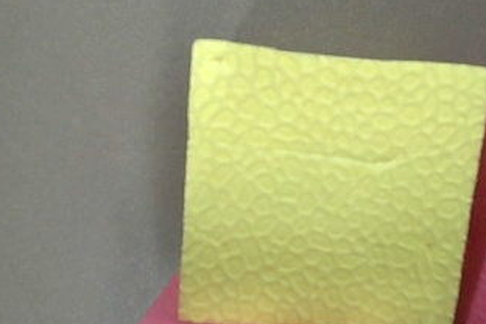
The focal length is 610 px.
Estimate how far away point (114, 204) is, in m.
0.188
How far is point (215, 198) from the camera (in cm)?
12.0
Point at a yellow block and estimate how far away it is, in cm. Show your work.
Pixel: (334, 164)
Opposite edges: (188, 179), (470, 207)
Size in pixels = √((470 - 188)² + (207 - 179)²) = 283 px
Actual size ≈ 5.7 cm
Distance from the camera = focal length × actual size / size in pixels = 610 × 5.7 / 283 = 12.3 cm
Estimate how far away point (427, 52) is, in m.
0.178
